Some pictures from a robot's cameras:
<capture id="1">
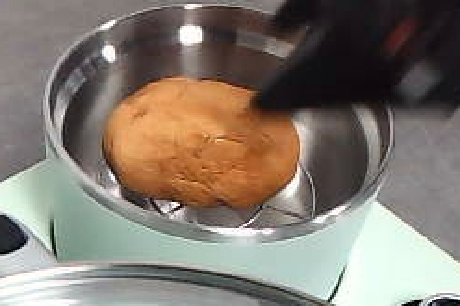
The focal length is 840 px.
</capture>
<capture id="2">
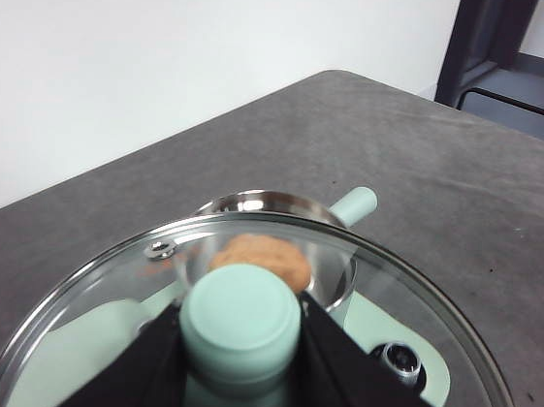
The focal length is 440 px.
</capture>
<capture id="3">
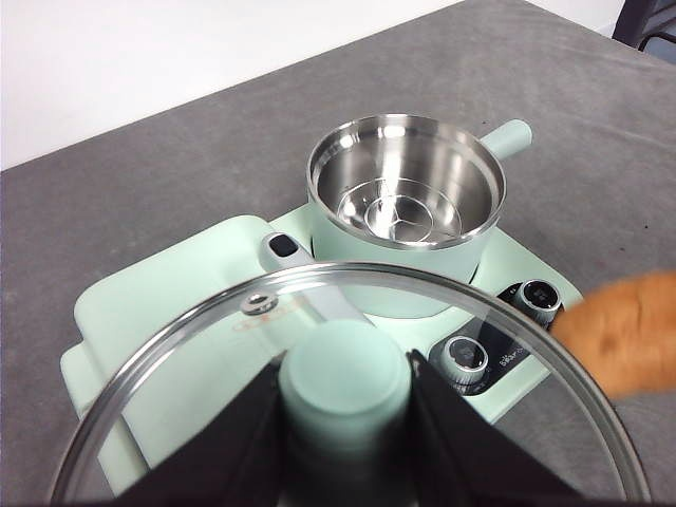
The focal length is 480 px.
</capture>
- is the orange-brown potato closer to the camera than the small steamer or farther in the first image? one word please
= farther
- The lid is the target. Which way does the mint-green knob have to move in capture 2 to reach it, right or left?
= left
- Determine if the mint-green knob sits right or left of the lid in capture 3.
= left
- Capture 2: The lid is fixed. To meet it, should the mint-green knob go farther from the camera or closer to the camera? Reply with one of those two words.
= farther
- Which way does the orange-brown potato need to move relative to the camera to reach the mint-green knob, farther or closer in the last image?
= closer
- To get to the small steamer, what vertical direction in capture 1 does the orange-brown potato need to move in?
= down
